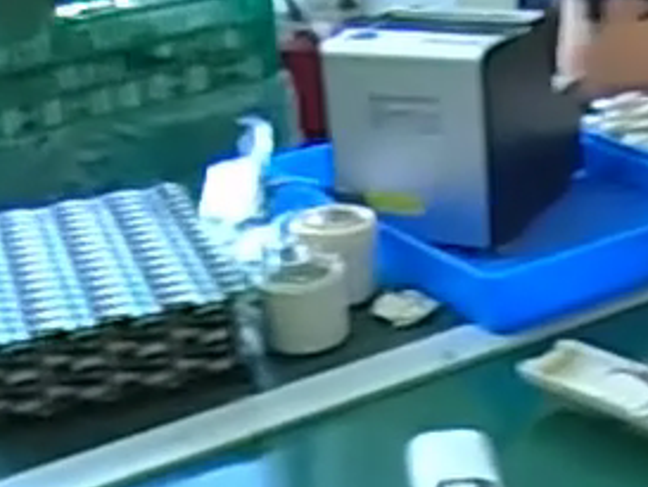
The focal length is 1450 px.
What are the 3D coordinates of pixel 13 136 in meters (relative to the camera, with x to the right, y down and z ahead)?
(-0.576, -0.198, 2.700)

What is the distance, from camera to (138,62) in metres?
2.84

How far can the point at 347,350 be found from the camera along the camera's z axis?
36.53 inches

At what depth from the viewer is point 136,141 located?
2.88 m

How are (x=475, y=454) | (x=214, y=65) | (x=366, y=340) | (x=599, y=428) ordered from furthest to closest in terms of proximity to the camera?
1. (x=214, y=65)
2. (x=366, y=340)
3. (x=599, y=428)
4. (x=475, y=454)

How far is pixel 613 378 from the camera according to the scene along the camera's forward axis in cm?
80.8

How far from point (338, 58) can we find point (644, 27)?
374mm

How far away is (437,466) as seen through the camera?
2.424 feet

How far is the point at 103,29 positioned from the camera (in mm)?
2761

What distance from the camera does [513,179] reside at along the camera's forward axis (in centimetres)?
100.8

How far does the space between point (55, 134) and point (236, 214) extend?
66.07 inches

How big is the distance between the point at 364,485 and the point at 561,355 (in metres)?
0.14

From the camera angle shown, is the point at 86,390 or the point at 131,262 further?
the point at 131,262

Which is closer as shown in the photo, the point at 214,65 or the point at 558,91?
the point at 558,91

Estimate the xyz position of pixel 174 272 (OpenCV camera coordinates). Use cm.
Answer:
(-9.6, 1.8, 94.0)

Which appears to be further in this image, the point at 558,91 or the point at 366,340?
the point at 558,91

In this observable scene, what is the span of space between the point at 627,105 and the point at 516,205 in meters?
0.25

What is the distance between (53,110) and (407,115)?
1.82 meters

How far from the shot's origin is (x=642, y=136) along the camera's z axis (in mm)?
1185

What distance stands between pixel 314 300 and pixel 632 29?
19.96 inches

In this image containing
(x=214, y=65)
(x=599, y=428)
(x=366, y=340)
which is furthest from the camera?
(x=214, y=65)

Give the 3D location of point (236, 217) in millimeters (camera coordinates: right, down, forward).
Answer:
(-70, -21, 1160)

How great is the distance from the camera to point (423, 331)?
3.071 ft
